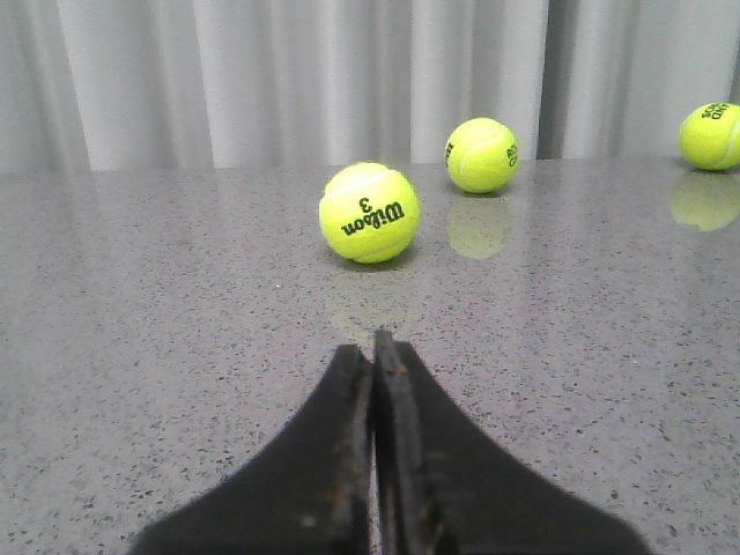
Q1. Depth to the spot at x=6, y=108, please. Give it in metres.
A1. 0.655

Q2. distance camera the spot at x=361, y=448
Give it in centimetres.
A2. 8.2

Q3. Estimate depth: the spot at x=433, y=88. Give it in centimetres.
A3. 62.5

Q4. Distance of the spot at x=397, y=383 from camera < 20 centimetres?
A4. Yes.

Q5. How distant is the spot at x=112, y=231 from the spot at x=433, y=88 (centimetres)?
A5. 35.9

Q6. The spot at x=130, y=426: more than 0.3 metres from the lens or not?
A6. No.

